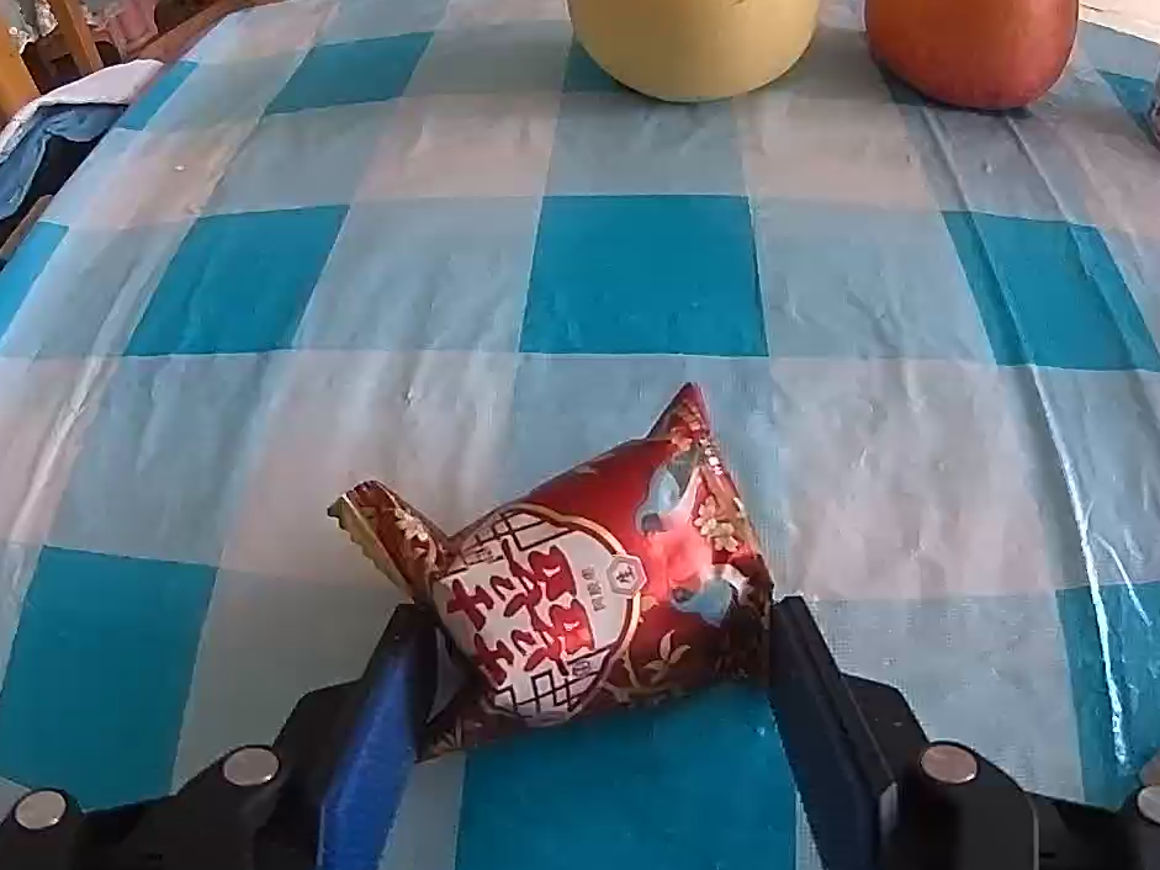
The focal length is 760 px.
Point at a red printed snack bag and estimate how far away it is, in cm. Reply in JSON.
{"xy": [621, 582], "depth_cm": 10.9}
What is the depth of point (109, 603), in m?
0.13
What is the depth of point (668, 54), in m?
0.20
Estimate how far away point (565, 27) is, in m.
0.26
